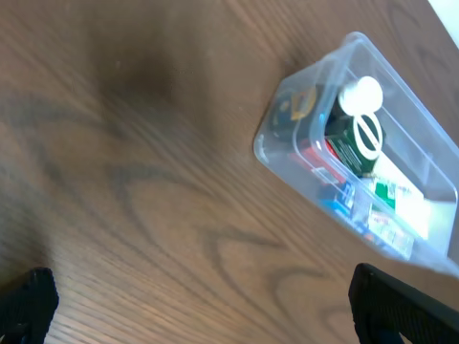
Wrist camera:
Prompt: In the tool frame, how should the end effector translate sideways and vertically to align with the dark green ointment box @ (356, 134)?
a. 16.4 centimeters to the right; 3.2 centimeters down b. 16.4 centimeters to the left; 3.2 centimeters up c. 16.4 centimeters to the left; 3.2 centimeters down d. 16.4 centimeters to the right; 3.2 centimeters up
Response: a.

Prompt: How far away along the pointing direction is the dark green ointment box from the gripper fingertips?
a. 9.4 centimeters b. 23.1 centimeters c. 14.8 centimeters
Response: b.

